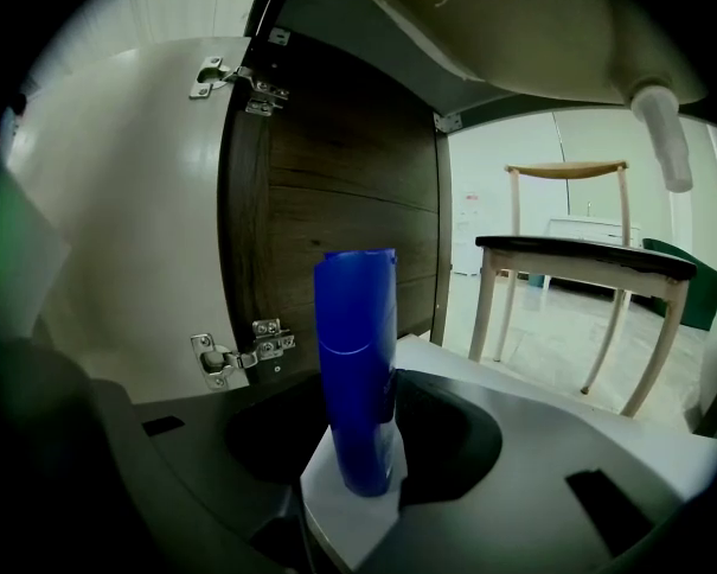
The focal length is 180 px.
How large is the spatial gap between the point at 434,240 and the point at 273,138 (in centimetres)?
35.0

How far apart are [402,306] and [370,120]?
329mm

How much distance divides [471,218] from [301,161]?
255.8cm

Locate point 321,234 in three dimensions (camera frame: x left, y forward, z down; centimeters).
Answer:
(4.5, 21.0, -6.4)

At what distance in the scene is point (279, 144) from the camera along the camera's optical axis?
0.158 metres

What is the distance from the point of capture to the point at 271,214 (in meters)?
0.170

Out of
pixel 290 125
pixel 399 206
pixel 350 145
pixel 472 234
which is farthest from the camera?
pixel 472 234

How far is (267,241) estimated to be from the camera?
0.172 meters

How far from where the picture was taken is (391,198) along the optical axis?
10.90 inches

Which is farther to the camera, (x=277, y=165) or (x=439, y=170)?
(x=439, y=170)

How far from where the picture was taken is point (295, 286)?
0.199 meters

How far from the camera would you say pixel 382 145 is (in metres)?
0.244

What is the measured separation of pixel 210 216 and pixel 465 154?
336.7 centimetres

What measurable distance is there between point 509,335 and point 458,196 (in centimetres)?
258.6

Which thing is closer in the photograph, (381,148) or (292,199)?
(292,199)

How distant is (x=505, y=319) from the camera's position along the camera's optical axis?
1.589ft

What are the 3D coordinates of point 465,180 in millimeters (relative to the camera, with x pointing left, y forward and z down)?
(-1645, 2248, -1648)

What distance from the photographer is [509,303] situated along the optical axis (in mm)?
475

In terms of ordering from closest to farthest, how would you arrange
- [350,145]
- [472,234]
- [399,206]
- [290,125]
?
1. [290,125]
2. [350,145]
3. [399,206]
4. [472,234]

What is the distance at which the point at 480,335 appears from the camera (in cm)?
31.7

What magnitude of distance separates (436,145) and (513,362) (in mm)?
721

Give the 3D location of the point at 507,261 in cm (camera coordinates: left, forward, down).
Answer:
(-25.4, 24.6, -4.3)

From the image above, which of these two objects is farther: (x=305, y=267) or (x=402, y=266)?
(x=402, y=266)
